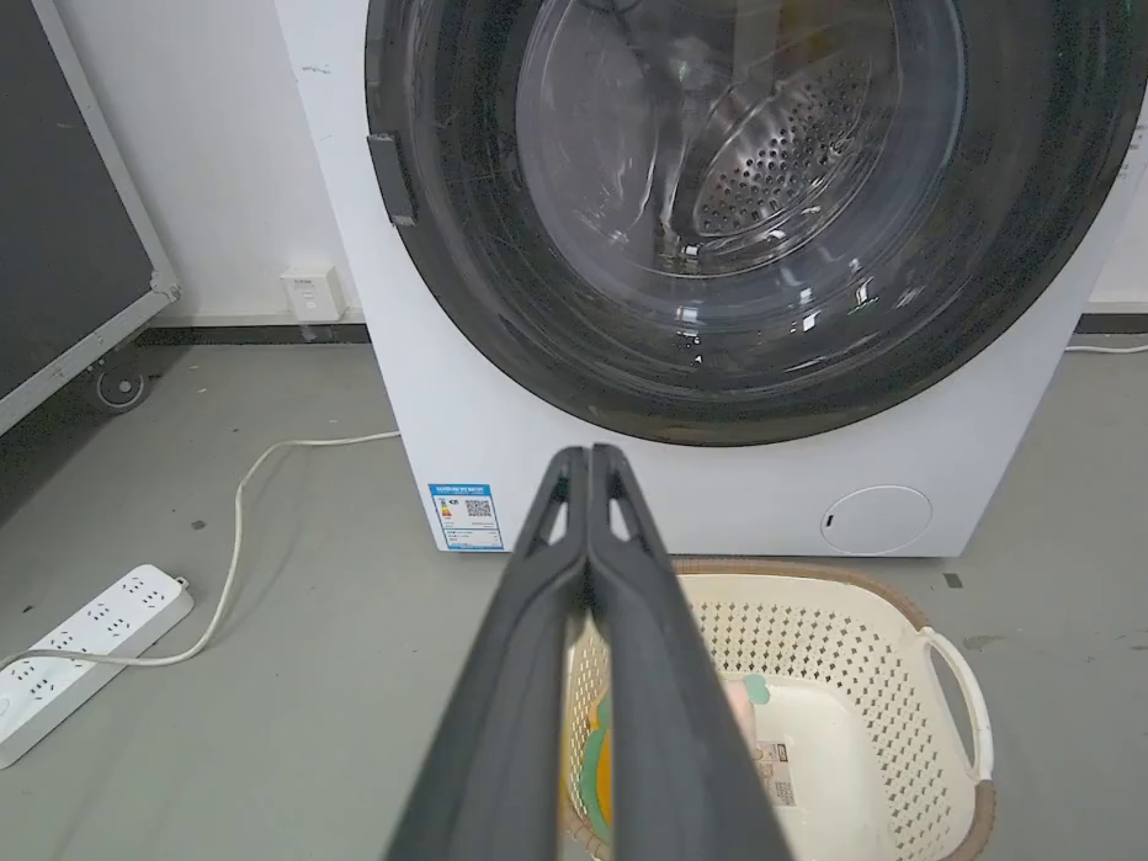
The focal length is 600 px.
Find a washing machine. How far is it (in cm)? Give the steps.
Pixel: (727, 219)
Edges: (347, 278), (1095, 278)
Size in the image = 1095 − 347 = 748 px
True size ≈ 59.6 cm
Distance from the camera = focal length × true size ÷ size in the image = 600 × 59.6 ÷ 748 = 47.8 cm
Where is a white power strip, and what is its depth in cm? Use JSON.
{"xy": [43, 687], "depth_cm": 60.7}
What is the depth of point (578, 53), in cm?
41.1
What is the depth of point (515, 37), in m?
0.398
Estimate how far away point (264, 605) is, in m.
0.710
